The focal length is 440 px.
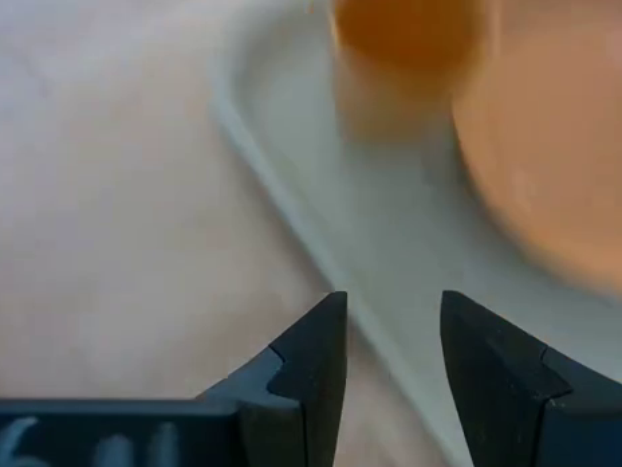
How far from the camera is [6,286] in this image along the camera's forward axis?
279 millimetres

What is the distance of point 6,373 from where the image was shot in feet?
0.892

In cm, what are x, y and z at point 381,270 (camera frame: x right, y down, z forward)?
(4.7, 2.4, 28.2)

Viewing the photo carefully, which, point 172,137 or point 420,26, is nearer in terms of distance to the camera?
point 420,26

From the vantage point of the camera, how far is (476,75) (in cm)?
28.9

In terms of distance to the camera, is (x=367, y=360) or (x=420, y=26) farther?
(x=367, y=360)

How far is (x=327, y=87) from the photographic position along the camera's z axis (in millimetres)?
299

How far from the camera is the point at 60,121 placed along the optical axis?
0.293 meters

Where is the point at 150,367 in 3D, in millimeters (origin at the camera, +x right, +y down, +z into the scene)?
(-96, 81, 274)

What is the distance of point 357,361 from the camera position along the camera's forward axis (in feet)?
0.893

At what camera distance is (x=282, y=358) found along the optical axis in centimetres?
7.0

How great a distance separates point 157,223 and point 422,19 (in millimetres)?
197

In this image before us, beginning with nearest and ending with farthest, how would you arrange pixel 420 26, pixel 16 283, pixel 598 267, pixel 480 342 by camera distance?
pixel 480 342, pixel 420 26, pixel 598 267, pixel 16 283

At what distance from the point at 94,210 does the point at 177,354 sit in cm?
10.4

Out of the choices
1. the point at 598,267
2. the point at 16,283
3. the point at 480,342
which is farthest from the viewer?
the point at 16,283

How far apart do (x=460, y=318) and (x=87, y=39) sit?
0.313 metres

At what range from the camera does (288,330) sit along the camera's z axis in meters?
0.082

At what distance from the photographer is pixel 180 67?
0.984ft

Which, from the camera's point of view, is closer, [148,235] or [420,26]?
[420,26]

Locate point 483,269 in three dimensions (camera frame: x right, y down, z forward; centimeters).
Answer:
(11.8, 2.4, 28.5)

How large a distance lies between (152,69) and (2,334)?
18.6 centimetres

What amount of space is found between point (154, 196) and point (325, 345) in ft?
0.787
